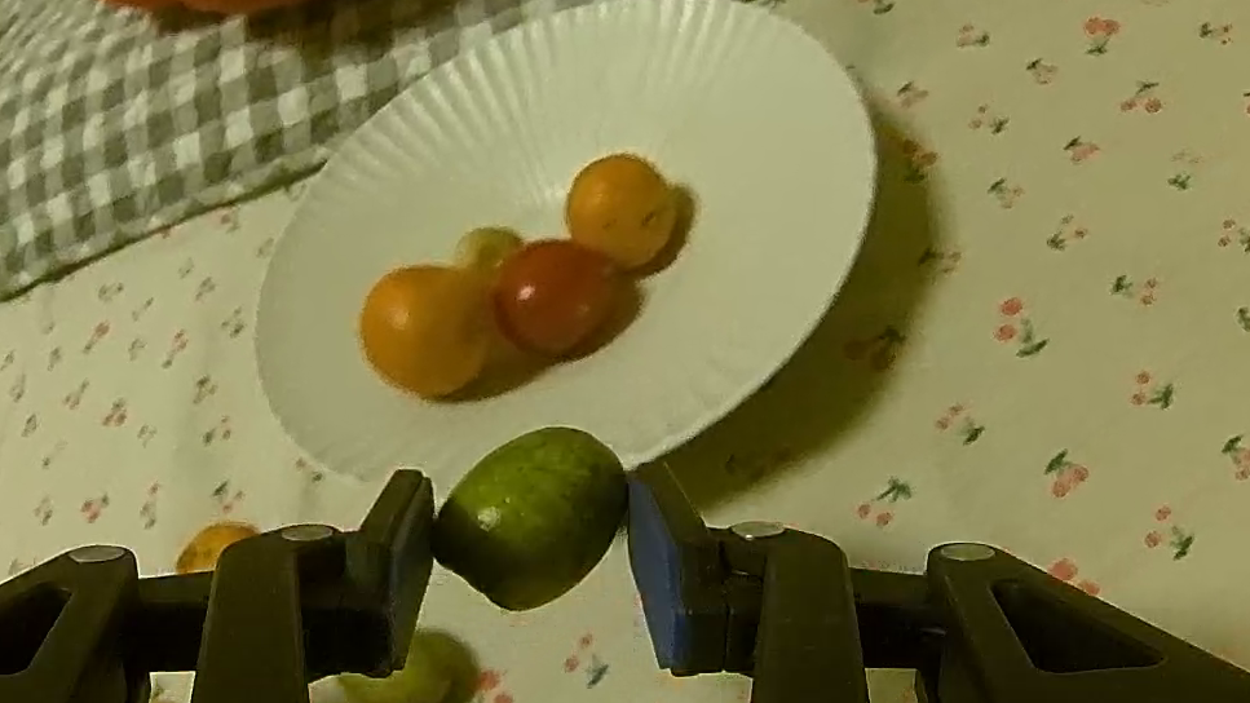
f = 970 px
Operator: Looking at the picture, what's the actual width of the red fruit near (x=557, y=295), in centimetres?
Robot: 3.7
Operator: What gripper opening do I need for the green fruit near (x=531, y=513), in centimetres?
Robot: 2.2
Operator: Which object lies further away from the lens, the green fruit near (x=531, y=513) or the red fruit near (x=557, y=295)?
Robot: red fruit
